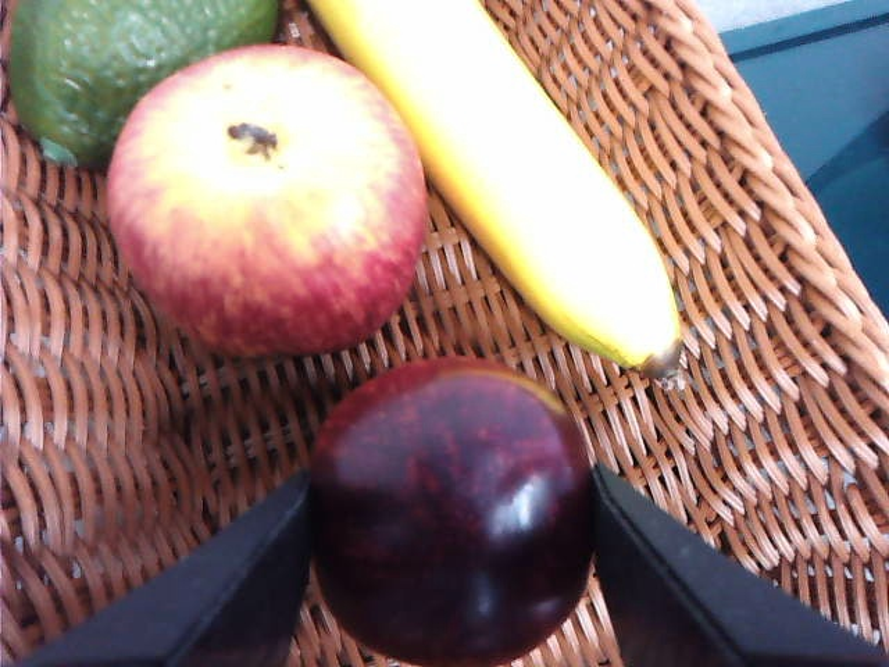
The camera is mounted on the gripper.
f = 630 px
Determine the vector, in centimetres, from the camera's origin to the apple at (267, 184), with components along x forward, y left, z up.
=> (12.6, 3.7, 3.0)
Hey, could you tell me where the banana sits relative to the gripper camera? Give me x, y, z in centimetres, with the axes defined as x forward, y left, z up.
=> (16.3, -1.4, 4.4)
